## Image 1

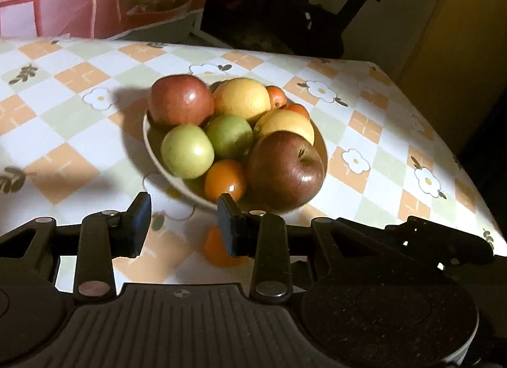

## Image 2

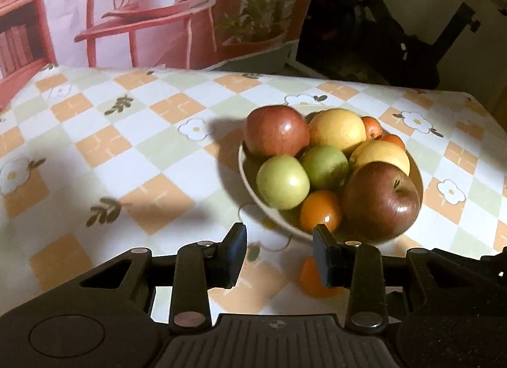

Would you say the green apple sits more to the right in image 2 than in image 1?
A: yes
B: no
A
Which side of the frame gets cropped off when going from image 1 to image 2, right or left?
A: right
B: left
A
